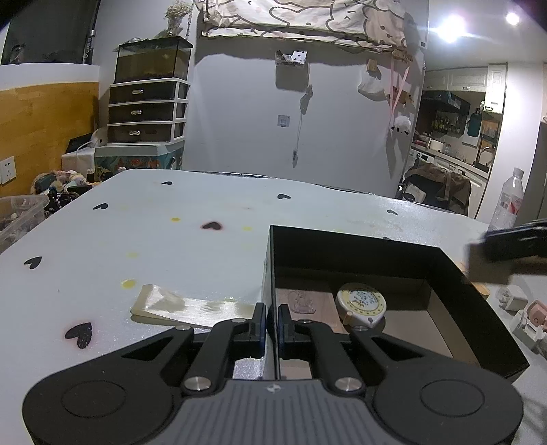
What distance separates the point at (211, 147) from the camera (millimeters)? Reply in plain English. Answer: Estimated at 1152 millimeters.
I'd like to know which is nearer the camera: the black box at (359, 249) or the pale table at (154, 239). Reply in plain English. Answer: The black box, it seems.
camera to the flat glossy card at (170, 304) distance pls
In millimeters, please. Reply in plain English. Answer: Looks like 213 millimeters.
The round tape measure at (361, 302) and the point at (311, 350): which of them is farther from the lens? Reply in plain English. Answer: It's the round tape measure at (361, 302).
Distance from the pale table at (154, 239) to the flat glossy card at (170, 304) (millimeters)? Reply in plain English. Answer: It's about 132 millimeters.
